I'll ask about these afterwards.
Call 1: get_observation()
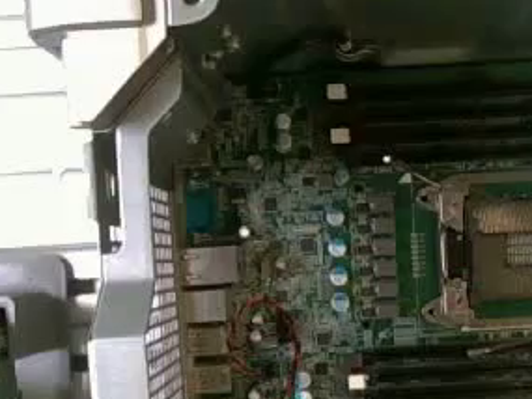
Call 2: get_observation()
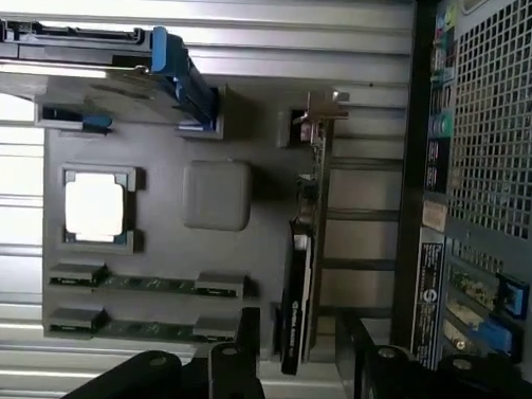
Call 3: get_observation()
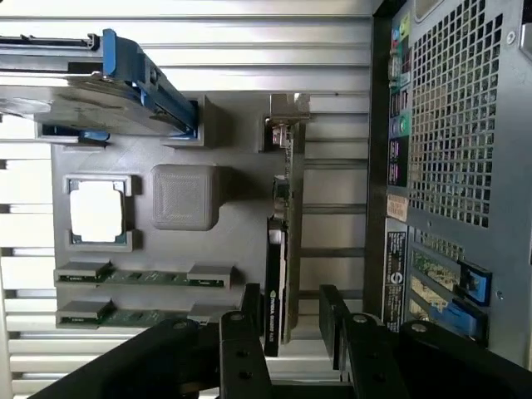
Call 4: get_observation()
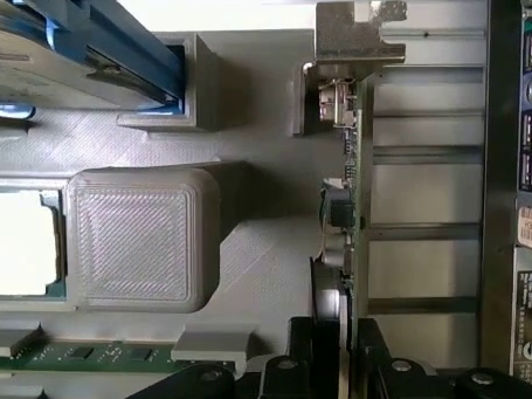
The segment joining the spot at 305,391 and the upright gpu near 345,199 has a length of 7 cm.
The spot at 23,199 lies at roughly 22 cm from the camera.
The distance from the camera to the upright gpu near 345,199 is 15 cm.
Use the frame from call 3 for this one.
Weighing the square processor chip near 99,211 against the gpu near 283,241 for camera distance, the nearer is the gpu.
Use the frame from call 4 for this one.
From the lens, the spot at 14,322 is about 24 cm away.
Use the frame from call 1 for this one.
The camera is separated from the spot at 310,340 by 35 cm.
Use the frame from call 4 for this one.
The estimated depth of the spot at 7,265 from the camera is 23 cm.
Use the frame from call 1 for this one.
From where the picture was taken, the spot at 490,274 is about 35 cm away.
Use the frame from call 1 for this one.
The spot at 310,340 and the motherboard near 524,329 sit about 10 cm from each other.
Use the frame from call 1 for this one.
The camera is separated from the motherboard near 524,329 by 34 cm.
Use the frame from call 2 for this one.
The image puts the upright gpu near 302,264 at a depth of 24 cm.
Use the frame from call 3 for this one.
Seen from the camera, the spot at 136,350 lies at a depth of 9 cm.
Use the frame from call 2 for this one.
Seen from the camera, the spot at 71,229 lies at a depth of 30 cm.
